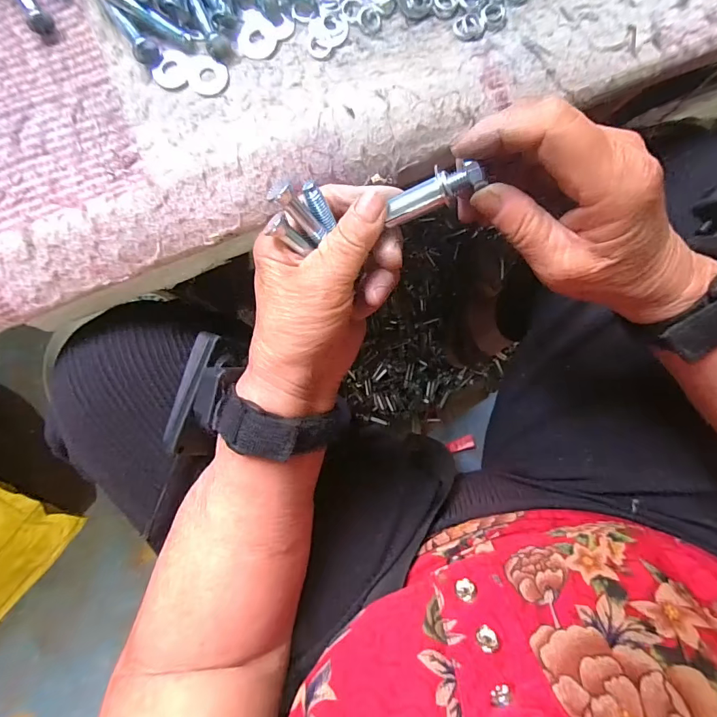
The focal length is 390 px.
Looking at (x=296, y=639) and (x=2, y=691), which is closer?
(x=296, y=639)

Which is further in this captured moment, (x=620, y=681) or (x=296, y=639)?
(x=296, y=639)

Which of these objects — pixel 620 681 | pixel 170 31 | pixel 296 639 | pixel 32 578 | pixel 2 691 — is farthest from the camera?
pixel 2 691

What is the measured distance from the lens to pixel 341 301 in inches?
7.42

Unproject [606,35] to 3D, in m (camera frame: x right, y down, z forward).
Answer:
(0.148, -0.193, 0.213)

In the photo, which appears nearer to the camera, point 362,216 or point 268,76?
point 362,216

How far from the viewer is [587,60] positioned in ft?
0.699

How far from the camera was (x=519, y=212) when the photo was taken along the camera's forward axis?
0.168 m

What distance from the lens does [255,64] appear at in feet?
0.692

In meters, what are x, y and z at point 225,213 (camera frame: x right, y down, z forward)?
(-0.075, -0.083, 0.217)

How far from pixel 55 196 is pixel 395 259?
184mm

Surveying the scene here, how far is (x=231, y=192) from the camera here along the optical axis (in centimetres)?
21.4

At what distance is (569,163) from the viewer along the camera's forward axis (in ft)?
0.473

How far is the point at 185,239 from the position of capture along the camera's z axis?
21.9 cm

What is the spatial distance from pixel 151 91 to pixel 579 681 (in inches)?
14.50

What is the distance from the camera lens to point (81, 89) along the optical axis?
0.681 feet

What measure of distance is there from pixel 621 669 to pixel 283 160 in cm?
29.5

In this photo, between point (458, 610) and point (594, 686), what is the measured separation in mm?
68

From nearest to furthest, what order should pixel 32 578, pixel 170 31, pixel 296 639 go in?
pixel 170 31, pixel 296 639, pixel 32 578

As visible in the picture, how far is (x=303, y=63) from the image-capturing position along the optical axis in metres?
0.212

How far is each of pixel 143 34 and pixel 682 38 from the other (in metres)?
0.313

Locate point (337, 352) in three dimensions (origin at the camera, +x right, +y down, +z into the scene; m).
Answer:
(-0.011, -0.005, 0.216)

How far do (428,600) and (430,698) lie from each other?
48 millimetres
